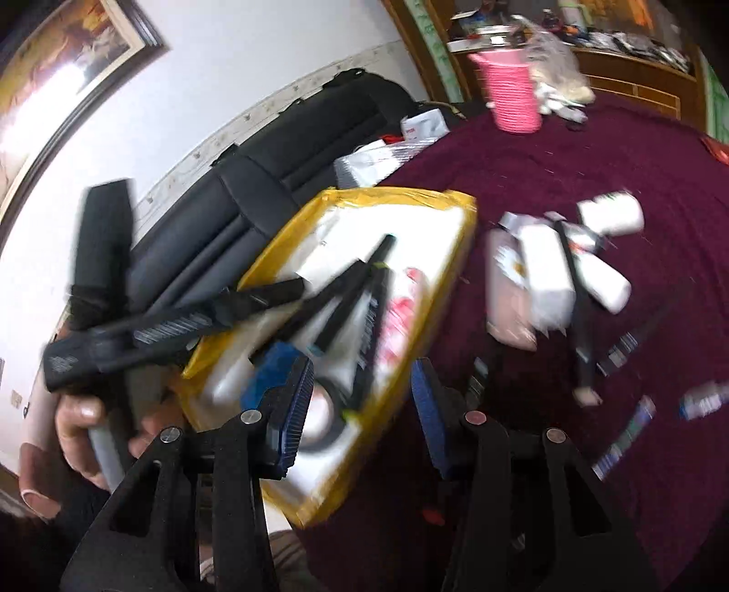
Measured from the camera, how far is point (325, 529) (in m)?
0.14

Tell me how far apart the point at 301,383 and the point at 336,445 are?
9.8 centimetres

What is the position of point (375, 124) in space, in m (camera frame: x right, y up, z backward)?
(0.065, 0.811, -1.141)

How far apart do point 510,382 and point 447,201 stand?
17.7 centimetres

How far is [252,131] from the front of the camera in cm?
108.6

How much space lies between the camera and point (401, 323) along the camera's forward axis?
0.628ft

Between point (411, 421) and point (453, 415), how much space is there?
0.10 meters

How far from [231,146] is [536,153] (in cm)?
116.9

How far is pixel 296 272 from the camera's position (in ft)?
1.04

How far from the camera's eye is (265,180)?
100.4 cm

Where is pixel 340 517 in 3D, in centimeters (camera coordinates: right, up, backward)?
(-1.4, -14.6, -14.3)

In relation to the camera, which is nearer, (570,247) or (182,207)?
(570,247)

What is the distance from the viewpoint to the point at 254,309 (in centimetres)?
13.0

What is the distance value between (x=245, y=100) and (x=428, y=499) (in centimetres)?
148.4

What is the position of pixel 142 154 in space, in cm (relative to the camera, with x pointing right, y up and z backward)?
(-97.8, 64.0, -84.6)

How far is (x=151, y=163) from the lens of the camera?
88.6cm

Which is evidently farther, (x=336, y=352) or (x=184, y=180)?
(x=184, y=180)

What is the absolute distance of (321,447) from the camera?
0.17 metres

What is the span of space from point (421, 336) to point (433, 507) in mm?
111

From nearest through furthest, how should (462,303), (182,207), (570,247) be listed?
(570,247) → (462,303) → (182,207)

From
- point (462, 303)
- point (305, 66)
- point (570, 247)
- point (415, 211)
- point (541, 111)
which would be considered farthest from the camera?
point (305, 66)

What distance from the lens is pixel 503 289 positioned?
19.0 centimetres

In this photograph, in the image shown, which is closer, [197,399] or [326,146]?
[197,399]
